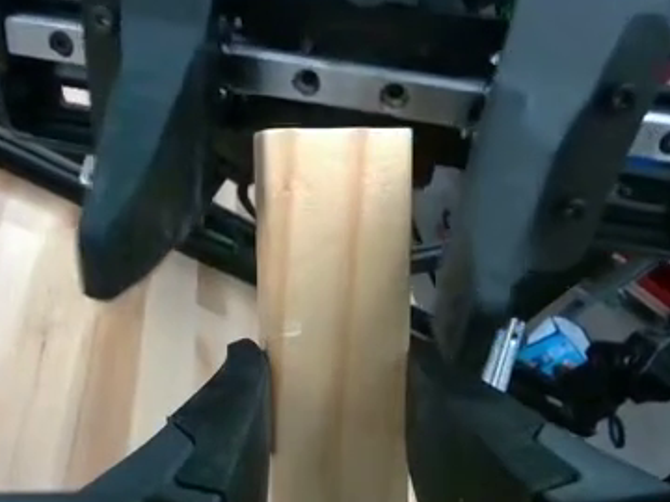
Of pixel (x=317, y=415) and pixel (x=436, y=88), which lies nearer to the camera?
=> Pixel (x=317, y=415).
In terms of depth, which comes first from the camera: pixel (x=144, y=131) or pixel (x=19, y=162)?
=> Pixel (x=144, y=131).
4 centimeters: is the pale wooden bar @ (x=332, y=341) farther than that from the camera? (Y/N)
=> Y.
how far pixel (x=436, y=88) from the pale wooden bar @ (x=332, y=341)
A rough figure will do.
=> 7 centimeters.
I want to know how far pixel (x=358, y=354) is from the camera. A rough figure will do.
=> 10 centimeters.
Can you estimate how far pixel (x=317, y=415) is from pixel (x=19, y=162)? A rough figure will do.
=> 44 centimeters.
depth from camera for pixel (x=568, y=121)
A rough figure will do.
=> 10 centimeters.
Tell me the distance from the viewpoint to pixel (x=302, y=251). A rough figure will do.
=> 10 centimeters.
